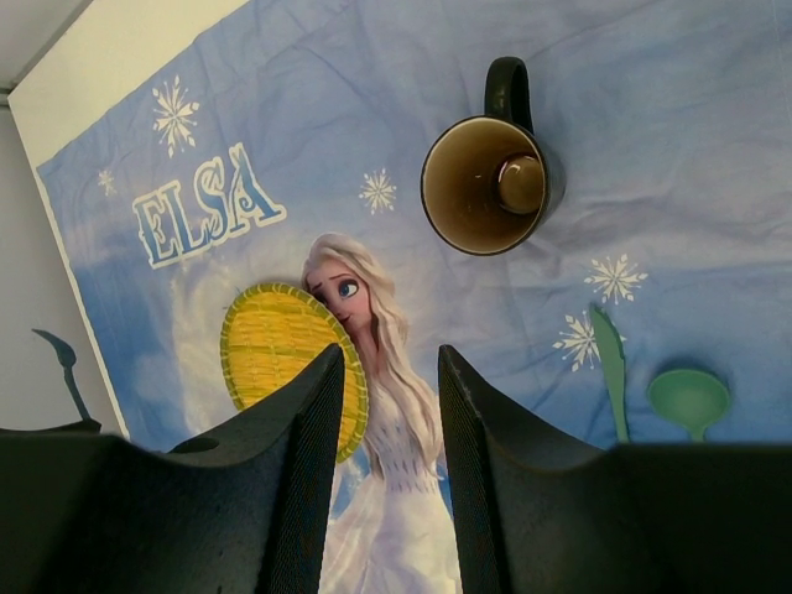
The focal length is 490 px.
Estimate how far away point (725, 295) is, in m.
0.260
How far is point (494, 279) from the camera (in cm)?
32.1
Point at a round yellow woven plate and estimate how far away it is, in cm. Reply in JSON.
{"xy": [276, 327], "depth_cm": 44.7}
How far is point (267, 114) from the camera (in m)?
0.401
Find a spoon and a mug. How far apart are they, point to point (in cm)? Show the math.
Spoon: at (691, 399), depth ≈ 27.7 cm
Mug: at (490, 182), depth ≈ 31.0 cm
Gap across the image ≈ 17.2 cm
Depth gap = 31.0 - 27.7 = 3.3 cm
Total distance = √(gap across the image² + depth gap²) = √(17.2² + 3.3²) = 17.5 cm
